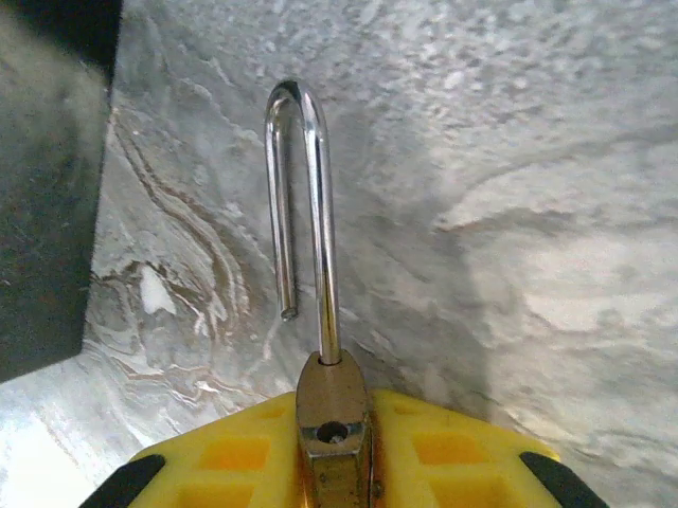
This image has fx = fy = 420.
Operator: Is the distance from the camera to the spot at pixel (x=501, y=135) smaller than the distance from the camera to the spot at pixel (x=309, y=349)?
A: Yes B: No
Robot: A
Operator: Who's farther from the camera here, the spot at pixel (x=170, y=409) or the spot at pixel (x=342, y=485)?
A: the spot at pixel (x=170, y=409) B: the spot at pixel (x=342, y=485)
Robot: A
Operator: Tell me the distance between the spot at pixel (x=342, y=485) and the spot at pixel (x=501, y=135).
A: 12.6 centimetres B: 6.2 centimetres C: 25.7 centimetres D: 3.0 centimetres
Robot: B
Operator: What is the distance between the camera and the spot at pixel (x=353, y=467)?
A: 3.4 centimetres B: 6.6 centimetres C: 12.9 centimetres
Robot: B
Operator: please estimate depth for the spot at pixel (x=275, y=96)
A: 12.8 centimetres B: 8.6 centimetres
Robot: B
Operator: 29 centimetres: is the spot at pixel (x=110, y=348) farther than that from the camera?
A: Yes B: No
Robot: B
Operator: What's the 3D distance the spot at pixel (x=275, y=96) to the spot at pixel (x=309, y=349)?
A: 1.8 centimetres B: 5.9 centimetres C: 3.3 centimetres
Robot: B
